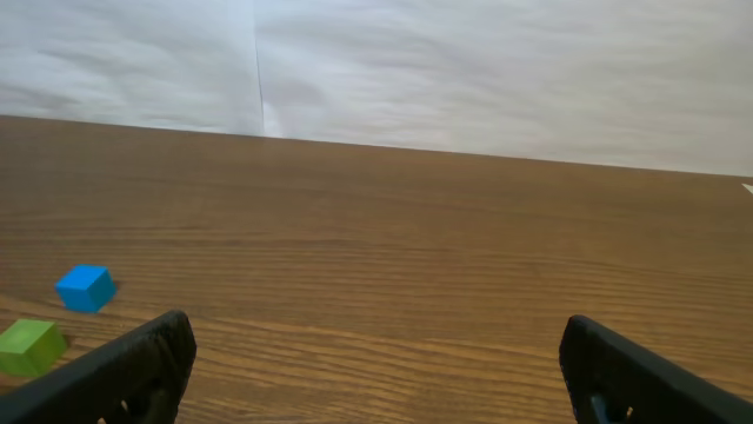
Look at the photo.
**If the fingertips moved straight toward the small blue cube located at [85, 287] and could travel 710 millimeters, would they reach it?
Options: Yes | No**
Yes

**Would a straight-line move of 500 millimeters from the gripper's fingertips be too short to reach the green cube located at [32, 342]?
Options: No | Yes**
No

